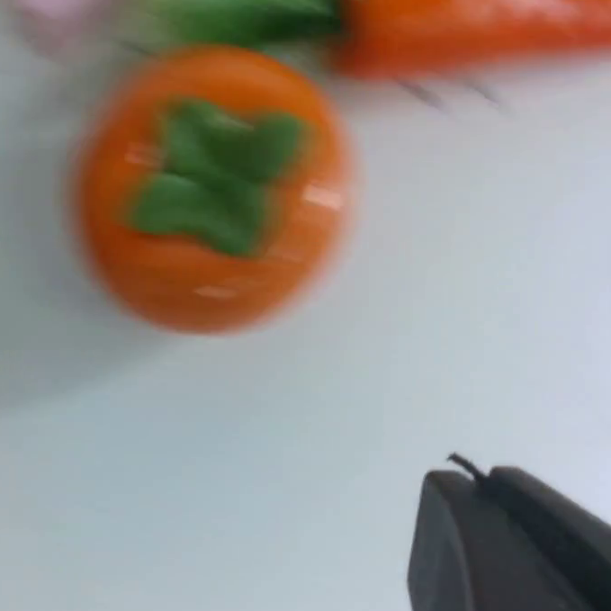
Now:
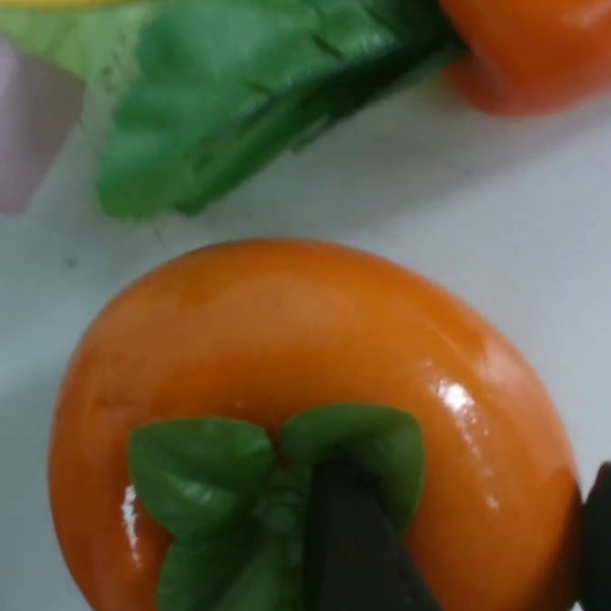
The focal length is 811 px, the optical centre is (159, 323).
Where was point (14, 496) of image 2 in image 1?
[54, 268]
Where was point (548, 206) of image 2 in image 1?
[402, 194]
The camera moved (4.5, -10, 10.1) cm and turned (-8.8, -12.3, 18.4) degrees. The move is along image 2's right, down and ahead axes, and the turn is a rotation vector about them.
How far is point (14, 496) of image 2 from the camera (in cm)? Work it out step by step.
Same point in image 1: (54, 268)
Lens distortion: small
Without the rotation = (54, 268) rotated by (8.8, 12.3, -18.4) degrees = (194, 152)
Shift in y = 152 - 496 = -344 px
Pixels from centre = 152 - 323 = -171 px
Depth = (focal length * move down - pixels from centre * move ahead) / shift = (811 * (-10) - (-171) * 10.1) / (-344) = (-8110 - (-1727.1)) / (-344) = -6382.9 / (-344) = 18.6 cm
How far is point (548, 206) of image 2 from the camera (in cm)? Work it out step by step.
Same point in image 1: (402, 194)
Lens distortion: small
Without the rotation = (402, 194) rotated by (8.8, 12.3, -18.4) degrees = (538, -66)
Shift in y = -66 - 206 = -272 px
Pixels from centre = -66 - 323 = -389 px
Depth = (focal length * move down - pixels from centre * move ahead) / shift = (811 * (-10) - (-389) * 10.1) / (-272) = (-8110 - (-3928.9)) / (-272) = -4181.1 / (-272) = 15.4 cm
